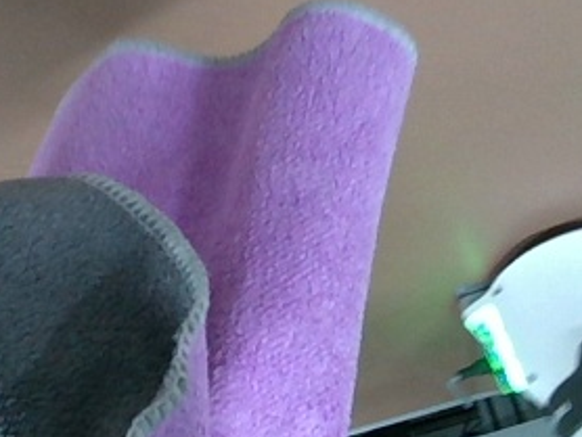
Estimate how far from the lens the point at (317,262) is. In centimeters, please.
21.1 centimeters.
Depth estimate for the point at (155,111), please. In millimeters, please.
264 millimeters.
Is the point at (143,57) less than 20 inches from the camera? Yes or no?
Yes.
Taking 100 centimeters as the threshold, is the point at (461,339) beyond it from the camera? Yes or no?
No.
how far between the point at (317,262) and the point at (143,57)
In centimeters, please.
11.2 centimeters.
